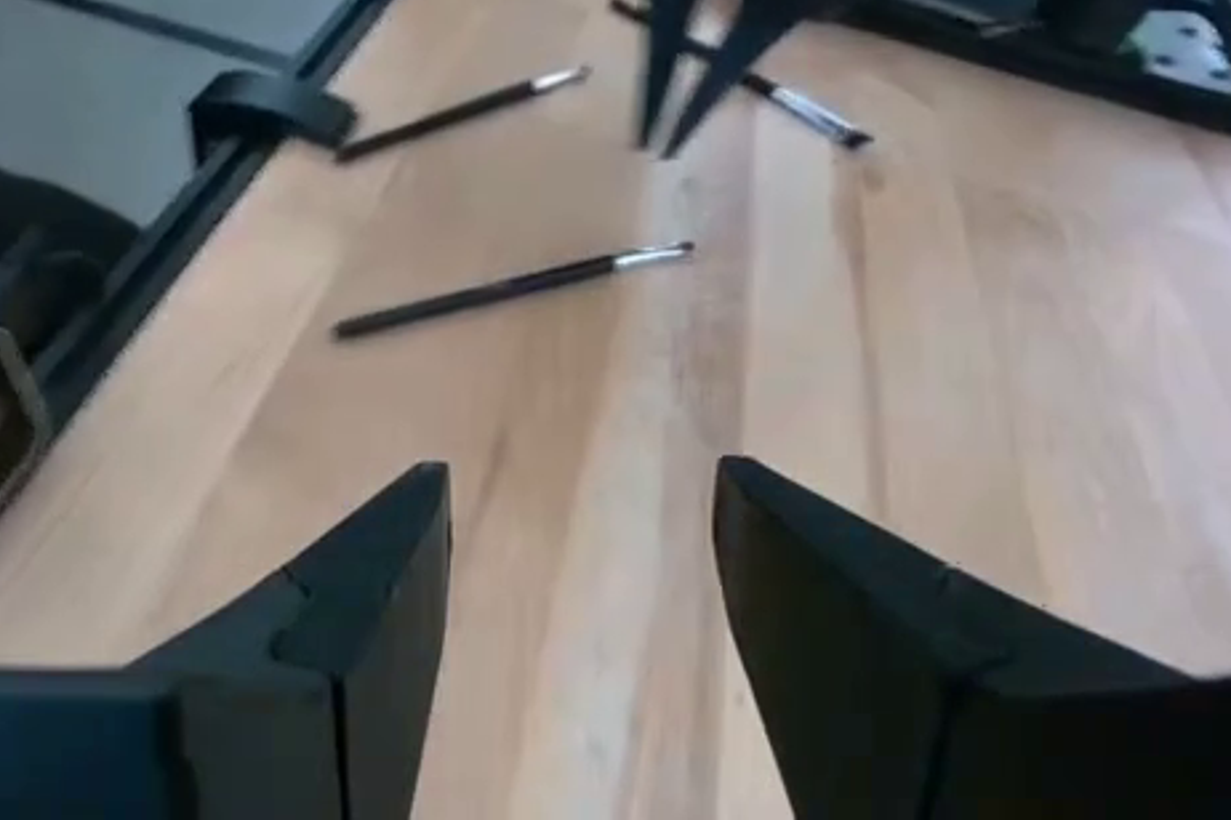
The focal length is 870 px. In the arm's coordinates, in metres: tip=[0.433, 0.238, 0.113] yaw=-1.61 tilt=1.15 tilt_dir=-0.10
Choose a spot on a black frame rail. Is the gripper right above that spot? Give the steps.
Black frame rail: at (206, 198)
Spot straight below the gripper: (478, 798)
Offset right in the picture ≈ -0.103 m
Offset up in the picture ≈ 0.192 m
Picture right, in the arm's axes = (cos(yaw), sin(yaw)) = (cos(-1.61), sin(-1.61)) = (-0.039, -0.999)
Picture up, in the arm's axes = (-sin(yaw), cos(yaw)) = (0.999, -0.039)
Move = offset right * picture right + offset up * picture up = -0.103 * (-0.039, -0.999) + 0.192 * (0.999, -0.039) = (0.196, 0.095) m
Target = tip + move = (0.433, 0.238) + (0.196, 0.095) = (0.629, 0.333) m
Distance to move = sqrt(0.196^2 + 0.095^2) = 0.218 m
Lined up (within 0.02 m)? 0.218 >= 0.02, so no
